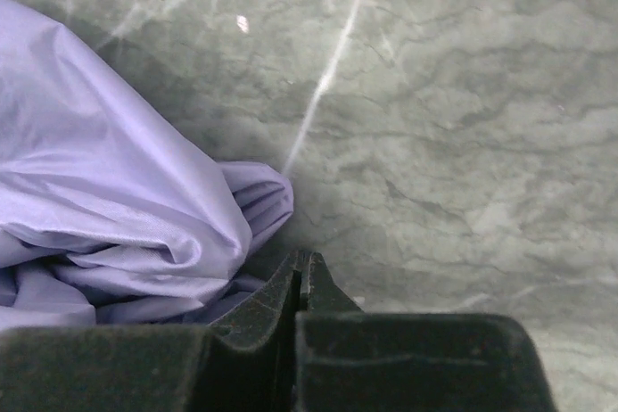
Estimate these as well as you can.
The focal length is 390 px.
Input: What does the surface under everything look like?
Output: It is a grey, marble-patterned surface with darker veins and some pale streaks.
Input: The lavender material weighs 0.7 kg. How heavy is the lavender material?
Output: 0.7 kg
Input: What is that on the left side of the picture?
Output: A crumpled purple cloth
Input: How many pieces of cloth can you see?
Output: One
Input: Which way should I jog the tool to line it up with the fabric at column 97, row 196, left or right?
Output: Left.
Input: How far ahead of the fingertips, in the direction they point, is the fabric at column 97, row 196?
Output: Approximately 0.010 metres.
